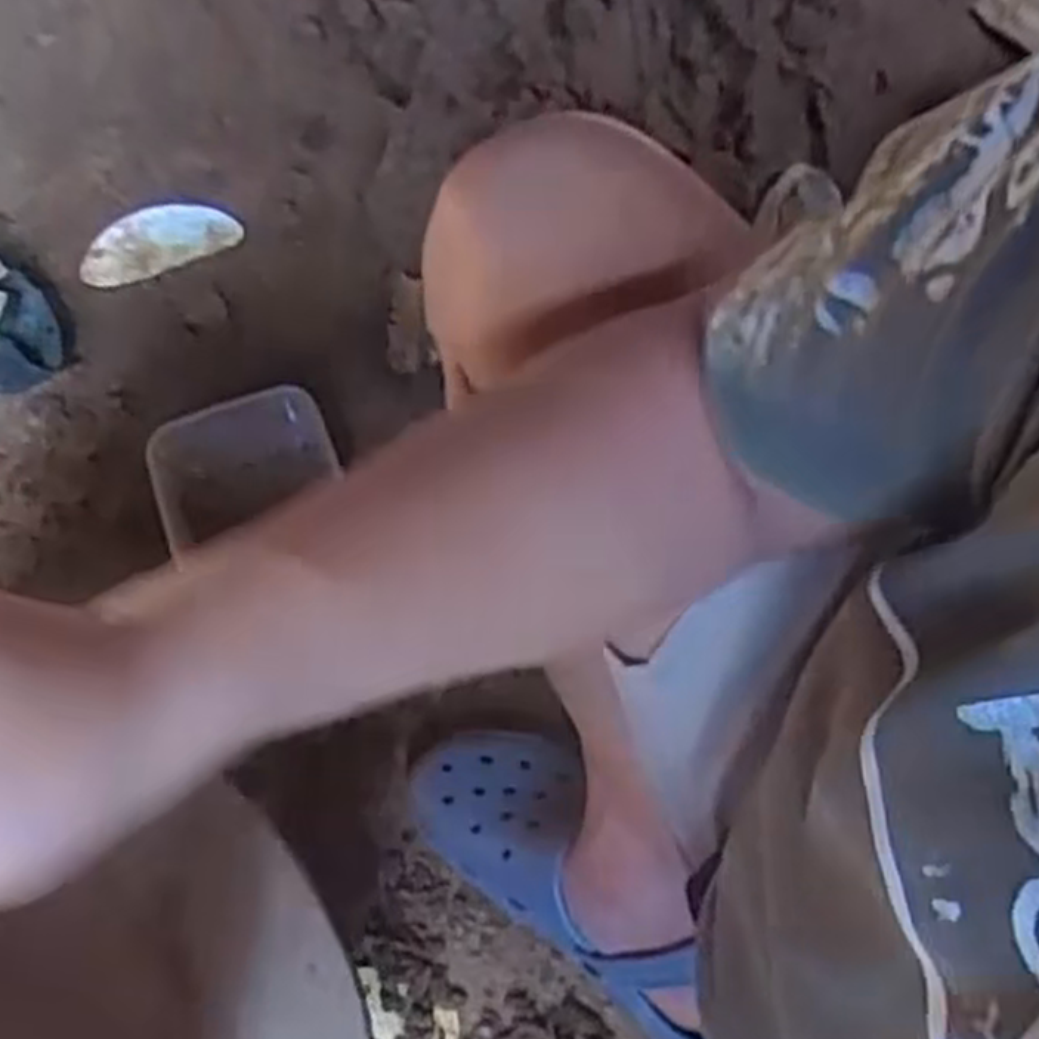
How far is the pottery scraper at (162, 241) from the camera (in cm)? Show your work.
Edge pixels: (79, 278), (237, 219)
Actual span ≈ 14.7 cm
Apparent span = √((237 − 79)² + (278 − 219)²) = 169 px
Focal length ≈ 1170 px
Depth = focal length × actual span ÷ apparent span = 1170 × 14.7 ÷ 169 = 101.8 cm
